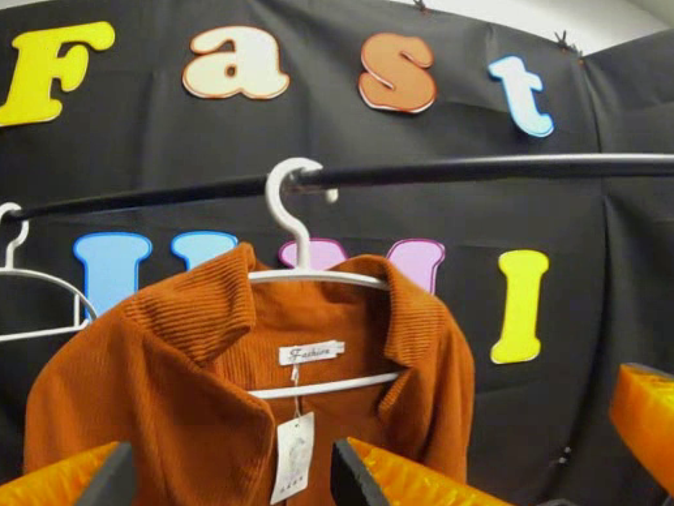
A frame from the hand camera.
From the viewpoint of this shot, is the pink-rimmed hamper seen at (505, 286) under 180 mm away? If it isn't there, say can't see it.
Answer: can't see it
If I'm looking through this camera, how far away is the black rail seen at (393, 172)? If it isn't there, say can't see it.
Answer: 269 mm
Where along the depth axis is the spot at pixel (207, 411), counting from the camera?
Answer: 237 mm
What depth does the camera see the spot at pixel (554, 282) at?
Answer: 956 mm
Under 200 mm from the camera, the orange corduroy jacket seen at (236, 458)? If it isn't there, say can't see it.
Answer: nope
